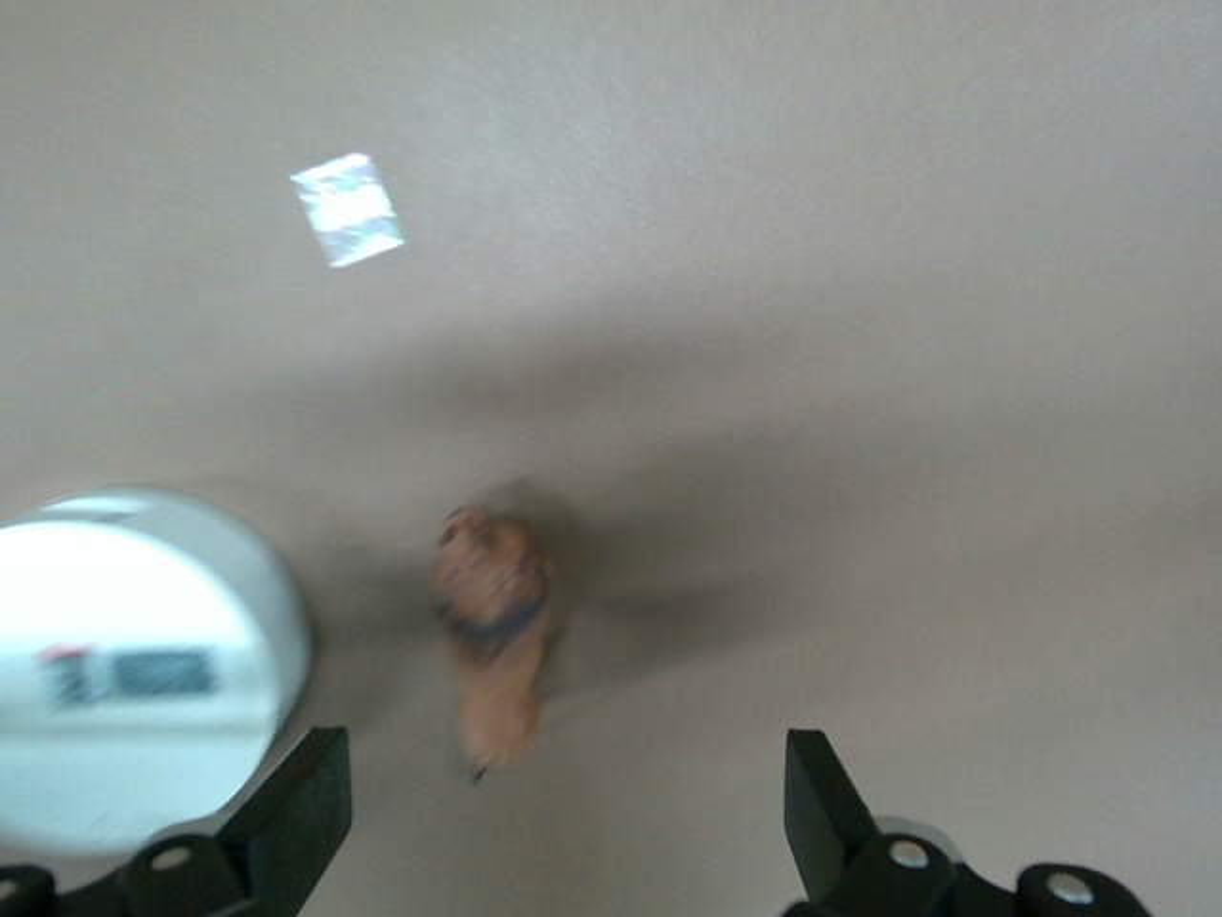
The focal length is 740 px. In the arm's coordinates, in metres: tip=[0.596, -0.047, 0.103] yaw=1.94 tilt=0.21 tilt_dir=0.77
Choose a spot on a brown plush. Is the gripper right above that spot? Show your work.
Brown plush: pixel (493, 577)
Going straight down, the gripper lands at: (562, 547)
Gap right in the picture ≈ -0.019 m
Gap up in the picture ≈ 0.019 m, after correcting for the viewing angle (in raw pixels, the point is below the landing spot)
Picture right, in the arm's axes = (cos(yaw), sin(yaw)) = (cos(1.94), sin(1.94)) = (-0.361, 0.933)
Picture up, in the arm's axes = (-sin(yaw), cos(yaw)) = (-0.933, -0.361)
Move = gap right × picture right + gap up × picture up = -0.019 × (-0.361, 0.933) + 0.019 × (-0.933, -0.361) = (-0.011, -0.025) m
Target = tip + move = (0.596, -0.047) + (-0.011, -0.025) = (0.585, -0.072) m
Distance to move = √((-0.011)² + (-0.025)²) = 0.027 m
Lined up (within 0.02 m)? 0.027 ≥ 0.02, so no
